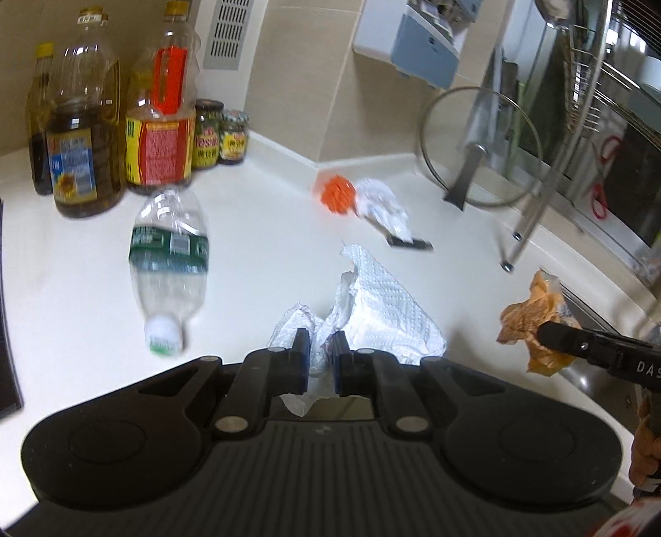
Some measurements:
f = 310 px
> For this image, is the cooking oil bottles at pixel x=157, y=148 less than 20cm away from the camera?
No.
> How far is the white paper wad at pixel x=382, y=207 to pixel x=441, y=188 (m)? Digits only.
0.412
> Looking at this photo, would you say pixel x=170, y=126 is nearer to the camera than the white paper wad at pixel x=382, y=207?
Yes.
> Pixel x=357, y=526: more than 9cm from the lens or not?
No.
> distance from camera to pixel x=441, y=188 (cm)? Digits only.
79.8
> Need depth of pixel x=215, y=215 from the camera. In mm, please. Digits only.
415
